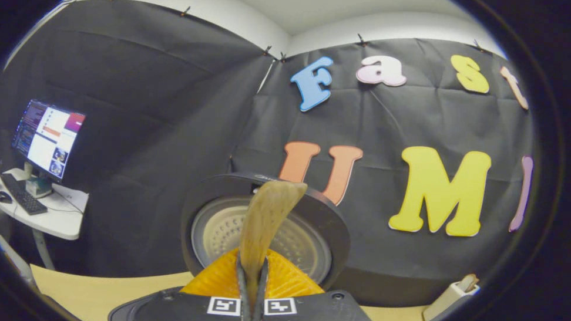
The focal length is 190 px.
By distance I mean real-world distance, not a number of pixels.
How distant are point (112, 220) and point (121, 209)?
9.0 cm

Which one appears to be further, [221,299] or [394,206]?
[394,206]

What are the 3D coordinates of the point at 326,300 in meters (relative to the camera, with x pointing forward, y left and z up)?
(0.062, -0.023, -0.068)

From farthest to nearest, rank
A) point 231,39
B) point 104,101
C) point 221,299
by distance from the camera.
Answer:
point 231,39 → point 104,101 → point 221,299

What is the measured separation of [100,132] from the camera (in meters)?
0.639

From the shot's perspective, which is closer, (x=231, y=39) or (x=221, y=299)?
(x=221, y=299)

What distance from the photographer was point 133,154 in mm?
744

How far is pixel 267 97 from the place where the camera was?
1.104m

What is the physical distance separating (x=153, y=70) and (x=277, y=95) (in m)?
0.760

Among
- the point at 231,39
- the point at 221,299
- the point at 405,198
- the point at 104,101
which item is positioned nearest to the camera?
the point at 221,299

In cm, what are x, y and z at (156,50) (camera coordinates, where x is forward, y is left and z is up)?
(79.4, 72.0, 80.4)

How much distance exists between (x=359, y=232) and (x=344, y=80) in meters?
0.770

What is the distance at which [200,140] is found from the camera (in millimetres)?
957

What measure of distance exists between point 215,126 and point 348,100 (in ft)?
2.326

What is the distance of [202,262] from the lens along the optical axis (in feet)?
0.597

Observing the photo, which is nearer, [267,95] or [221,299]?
[221,299]

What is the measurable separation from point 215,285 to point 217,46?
1.402 metres

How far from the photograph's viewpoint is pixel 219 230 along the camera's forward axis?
0.570 ft

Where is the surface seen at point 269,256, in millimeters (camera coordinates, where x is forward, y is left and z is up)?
(118, 8, -74)

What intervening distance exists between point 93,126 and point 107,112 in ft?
0.390

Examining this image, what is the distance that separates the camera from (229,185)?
15.0 cm

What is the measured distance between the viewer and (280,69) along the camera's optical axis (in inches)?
47.04

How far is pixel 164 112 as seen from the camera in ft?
2.807
